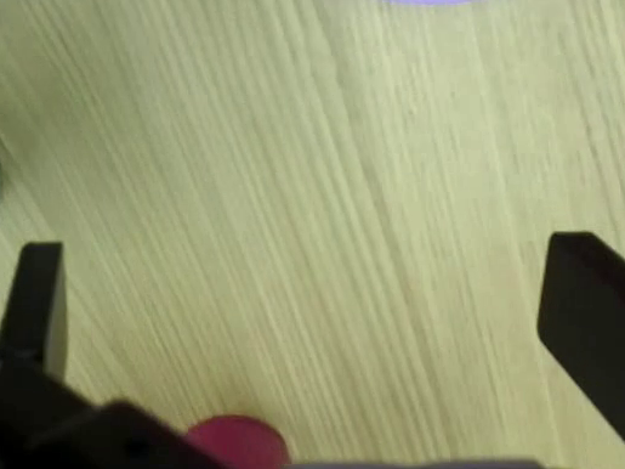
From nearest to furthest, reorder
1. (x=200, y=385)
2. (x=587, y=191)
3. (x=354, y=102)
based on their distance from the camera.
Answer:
1. (x=354, y=102)
2. (x=587, y=191)
3. (x=200, y=385)

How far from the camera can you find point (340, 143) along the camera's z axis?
36.2 centimetres

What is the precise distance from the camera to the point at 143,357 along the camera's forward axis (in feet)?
1.331

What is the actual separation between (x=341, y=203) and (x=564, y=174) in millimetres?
87

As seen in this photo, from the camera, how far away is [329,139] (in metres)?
0.361

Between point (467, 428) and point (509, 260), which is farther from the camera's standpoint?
point (467, 428)

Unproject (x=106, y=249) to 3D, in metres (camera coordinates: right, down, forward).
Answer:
(-0.088, 0.007, 0.376)

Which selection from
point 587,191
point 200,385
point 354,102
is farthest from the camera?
point 200,385

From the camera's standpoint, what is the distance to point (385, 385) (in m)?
0.425

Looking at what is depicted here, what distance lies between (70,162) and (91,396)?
0.122 metres

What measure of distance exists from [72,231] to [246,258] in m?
0.076

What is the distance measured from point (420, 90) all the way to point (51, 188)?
153 millimetres

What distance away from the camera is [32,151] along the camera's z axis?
1.147 ft

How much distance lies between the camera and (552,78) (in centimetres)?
35.8

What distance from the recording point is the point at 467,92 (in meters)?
0.357

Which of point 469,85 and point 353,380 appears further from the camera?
point 353,380

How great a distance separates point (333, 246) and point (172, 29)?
11.5cm

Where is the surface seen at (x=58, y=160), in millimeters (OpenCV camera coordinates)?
(-103, -30, 353)

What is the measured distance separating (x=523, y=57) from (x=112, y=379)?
0.225m

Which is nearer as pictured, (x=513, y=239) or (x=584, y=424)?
(x=513, y=239)

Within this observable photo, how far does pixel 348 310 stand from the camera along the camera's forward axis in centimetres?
40.3

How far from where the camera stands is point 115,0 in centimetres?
32.4

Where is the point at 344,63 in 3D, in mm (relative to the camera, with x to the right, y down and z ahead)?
(11, -65, 346)
